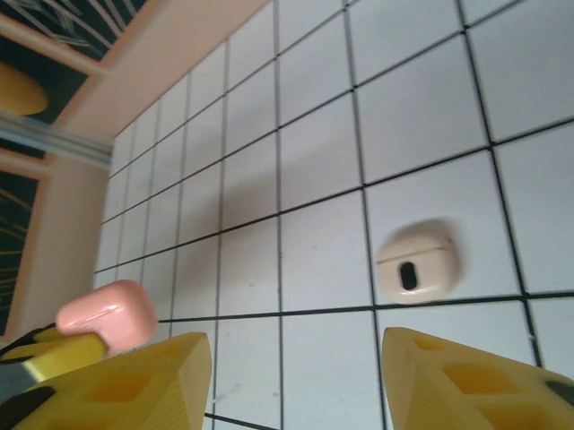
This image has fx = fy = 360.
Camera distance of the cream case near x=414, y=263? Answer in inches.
It's roughly 9.1 inches from the lens.
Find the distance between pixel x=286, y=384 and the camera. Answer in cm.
Somewhere near 31.3 centimeters.
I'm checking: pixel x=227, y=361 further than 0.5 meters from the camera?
Nope.
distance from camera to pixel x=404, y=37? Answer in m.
It's 0.305 meters away.
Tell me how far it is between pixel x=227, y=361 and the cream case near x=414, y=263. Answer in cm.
~23.7 centimeters
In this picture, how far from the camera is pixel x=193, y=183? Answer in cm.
Approximately 50.2 centimeters.
